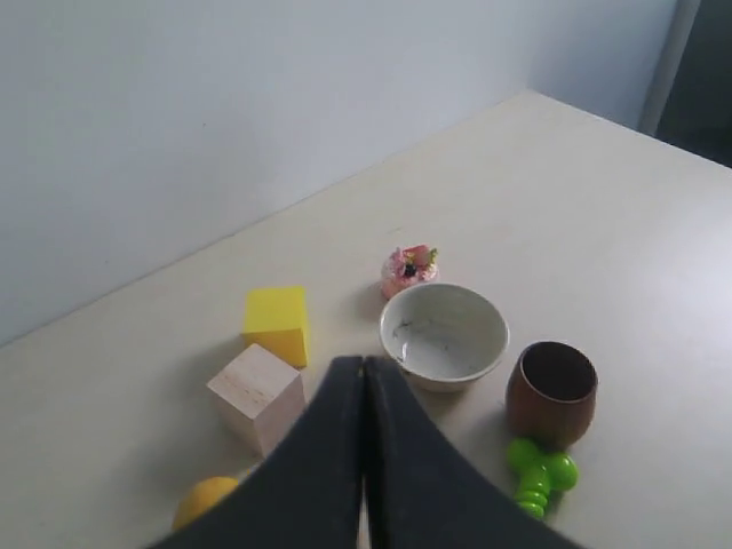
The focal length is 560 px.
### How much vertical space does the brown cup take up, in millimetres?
approximately 80 mm

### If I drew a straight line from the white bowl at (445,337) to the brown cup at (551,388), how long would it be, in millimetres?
approximately 122 mm

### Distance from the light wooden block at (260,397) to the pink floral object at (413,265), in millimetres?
approximately 238 mm

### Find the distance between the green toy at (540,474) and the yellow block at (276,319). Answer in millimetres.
approximately 278 mm

